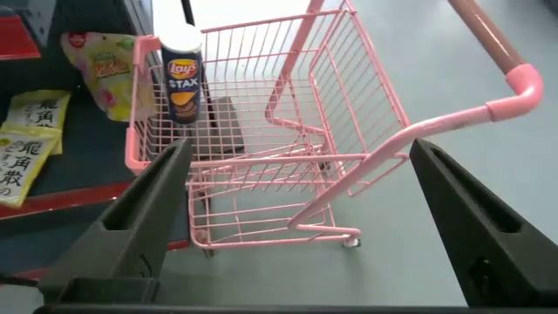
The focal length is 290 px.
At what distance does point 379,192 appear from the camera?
1.26 metres

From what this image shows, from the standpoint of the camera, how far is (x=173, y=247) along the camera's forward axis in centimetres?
101.2

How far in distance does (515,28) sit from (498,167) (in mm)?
1197

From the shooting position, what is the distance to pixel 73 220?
980 mm

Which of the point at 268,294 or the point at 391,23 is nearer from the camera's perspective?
the point at 268,294

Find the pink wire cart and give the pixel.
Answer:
(521, 83)

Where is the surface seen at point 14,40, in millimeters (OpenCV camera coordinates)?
(-275, -123, 302)

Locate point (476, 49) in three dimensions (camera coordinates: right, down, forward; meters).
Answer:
(1.260, -0.689, 1.820)

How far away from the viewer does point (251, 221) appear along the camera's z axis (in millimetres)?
1146

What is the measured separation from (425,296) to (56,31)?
139.6 centimetres

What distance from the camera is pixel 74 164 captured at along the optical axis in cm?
66.1

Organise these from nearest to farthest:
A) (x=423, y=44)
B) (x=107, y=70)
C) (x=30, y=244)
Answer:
(x=107, y=70) → (x=30, y=244) → (x=423, y=44)

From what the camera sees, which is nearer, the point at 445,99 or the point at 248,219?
the point at 248,219

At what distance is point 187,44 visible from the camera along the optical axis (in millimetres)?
466

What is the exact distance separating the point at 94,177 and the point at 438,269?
123.4 cm

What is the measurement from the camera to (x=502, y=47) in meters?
0.42

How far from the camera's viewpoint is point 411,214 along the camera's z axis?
1235 mm

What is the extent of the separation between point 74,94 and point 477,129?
1733 mm
